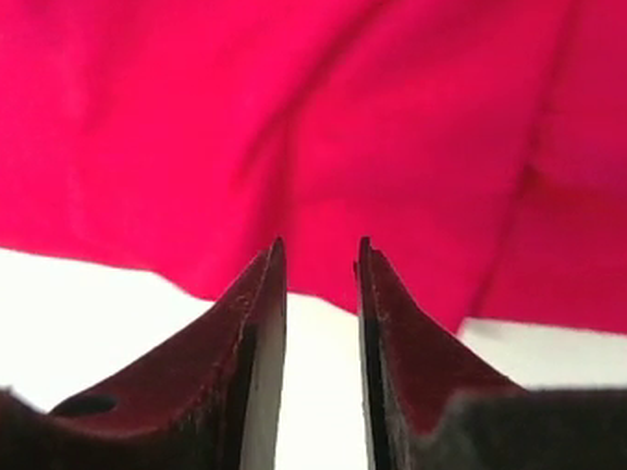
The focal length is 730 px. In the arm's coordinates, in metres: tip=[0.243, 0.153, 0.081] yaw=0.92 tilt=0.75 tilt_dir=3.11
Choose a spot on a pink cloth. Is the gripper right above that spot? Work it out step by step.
Pink cloth: at (513, 2)
Spot straight below the gripper: (425, 193)
Error right in the picture ~ 0.023 m
Error up in the picture ~ 0.050 m
Picture right, in the arm's axes = (cos(yaw), sin(yaw)) = (cos(0.92), sin(0.92)) = (0.606, 0.796)
Picture up, in the arm's axes = (-sin(yaw), cos(yaw)) = (-0.796, 0.606)
Move = error right * picture right + error up * picture up = 0.023 * (0.606, 0.796) + 0.050 * (-0.796, 0.606) = (-0.026, 0.049) m
New position = tip + move = (0.243, 0.153) + (-0.026, 0.049) = (0.217, 0.202) m
Length of the move = sqrt((-0.026)**2 + 0.049**2) = 0.055 m
Lined up (within 0.02 m)? 0.055 >= 0.02, so no
